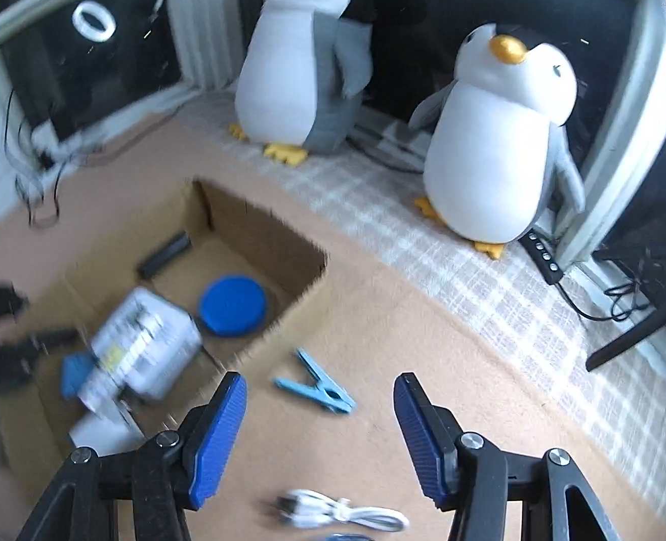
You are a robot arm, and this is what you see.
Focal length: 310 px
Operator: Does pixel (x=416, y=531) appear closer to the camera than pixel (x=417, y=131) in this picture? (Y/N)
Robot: Y.
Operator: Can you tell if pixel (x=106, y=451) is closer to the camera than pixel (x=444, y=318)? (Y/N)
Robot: Y.
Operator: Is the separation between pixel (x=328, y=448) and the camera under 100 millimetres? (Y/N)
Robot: N.
